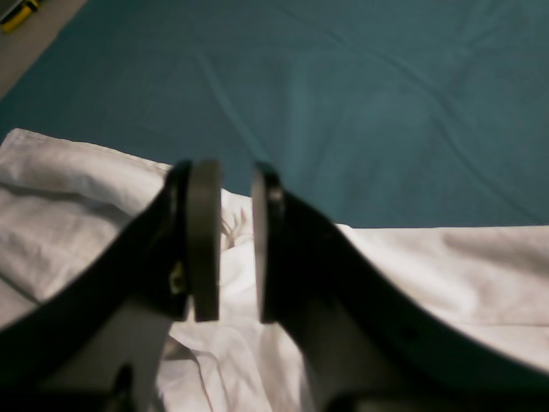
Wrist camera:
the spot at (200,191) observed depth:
3.5in
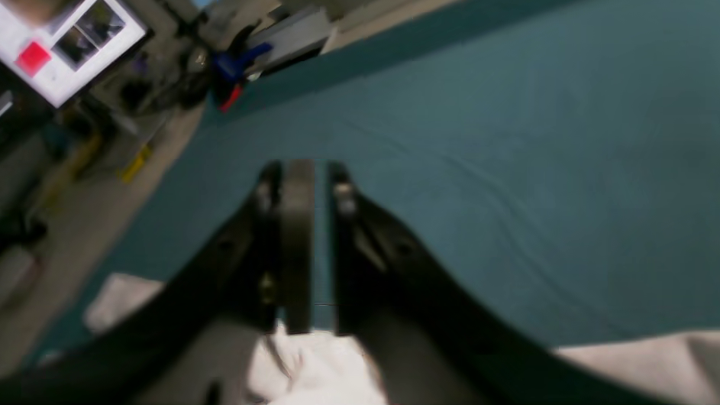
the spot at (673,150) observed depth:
11.3in
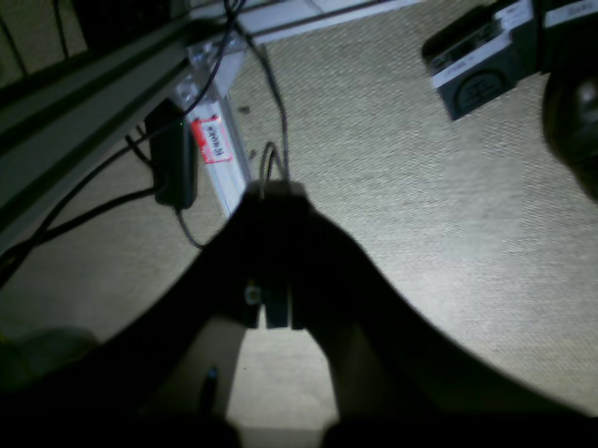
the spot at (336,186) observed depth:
27.2in
